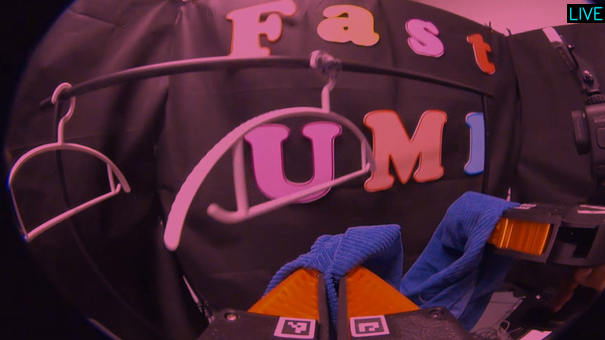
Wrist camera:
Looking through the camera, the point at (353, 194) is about 71.3 cm away.
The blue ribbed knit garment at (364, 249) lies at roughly 12.7 cm from the camera.
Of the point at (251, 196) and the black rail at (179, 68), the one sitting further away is the point at (251, 196).
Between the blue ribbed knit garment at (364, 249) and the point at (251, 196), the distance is 60.7 cm.
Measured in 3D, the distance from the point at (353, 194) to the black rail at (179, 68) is 64.7 cm.
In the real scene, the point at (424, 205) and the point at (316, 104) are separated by 56.3 cm, point to point.
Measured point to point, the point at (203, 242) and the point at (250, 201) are 25.1 cm apart.
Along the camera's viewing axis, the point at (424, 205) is 70.4 cm out.
